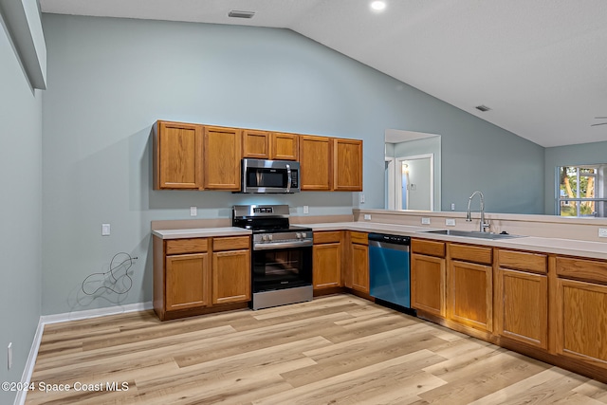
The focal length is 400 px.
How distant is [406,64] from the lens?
5582 millimetres

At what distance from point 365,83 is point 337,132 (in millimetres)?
898

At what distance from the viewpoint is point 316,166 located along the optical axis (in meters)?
5.00

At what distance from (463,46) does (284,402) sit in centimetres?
457

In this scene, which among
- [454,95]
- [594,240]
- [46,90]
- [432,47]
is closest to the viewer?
[594,240]

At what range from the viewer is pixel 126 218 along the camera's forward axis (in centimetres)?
418

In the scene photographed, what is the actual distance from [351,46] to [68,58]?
3.36 m

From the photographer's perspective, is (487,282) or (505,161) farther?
(505,161)

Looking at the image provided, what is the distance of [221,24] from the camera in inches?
184

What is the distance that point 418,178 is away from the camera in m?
7.31

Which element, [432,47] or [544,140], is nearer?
[432,47]

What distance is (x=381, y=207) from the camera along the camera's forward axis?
234 inches

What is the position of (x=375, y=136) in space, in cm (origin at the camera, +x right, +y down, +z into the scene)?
(106, -99, 587)

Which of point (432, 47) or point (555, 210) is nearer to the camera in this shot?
point (432, 47)

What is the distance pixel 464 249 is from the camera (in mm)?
3404

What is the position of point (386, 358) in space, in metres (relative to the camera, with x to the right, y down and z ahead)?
(0.62, 1.17, 2.96)

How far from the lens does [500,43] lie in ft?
15.5

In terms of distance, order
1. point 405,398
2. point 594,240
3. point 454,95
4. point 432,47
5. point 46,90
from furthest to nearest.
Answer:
point 454,95 → point 432,47 → point 46,90 → point 594,240 → point 405,398

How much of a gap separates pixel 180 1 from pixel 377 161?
335 cm

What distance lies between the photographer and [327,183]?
16.7 ft

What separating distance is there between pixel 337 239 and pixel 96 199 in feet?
8.81

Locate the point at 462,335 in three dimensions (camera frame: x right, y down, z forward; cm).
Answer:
(139, 116, 346)

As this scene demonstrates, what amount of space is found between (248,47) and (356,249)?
2793 mm
